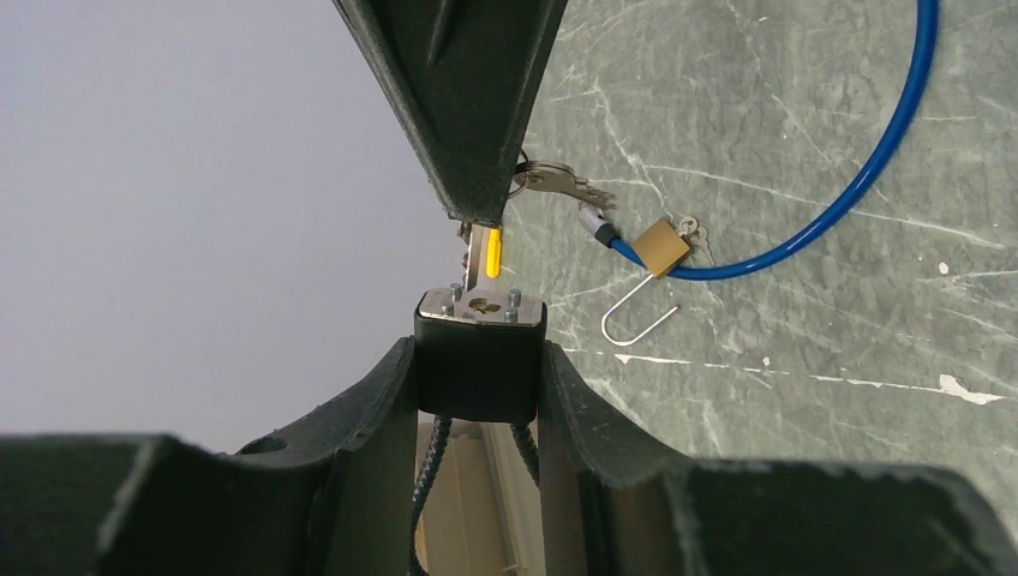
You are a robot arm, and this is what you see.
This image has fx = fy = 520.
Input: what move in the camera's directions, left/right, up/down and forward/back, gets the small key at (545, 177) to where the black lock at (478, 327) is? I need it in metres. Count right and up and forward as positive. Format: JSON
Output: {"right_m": -0.017, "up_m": -0.037, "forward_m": -0.001}
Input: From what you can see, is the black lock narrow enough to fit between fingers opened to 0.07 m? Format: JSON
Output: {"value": true}
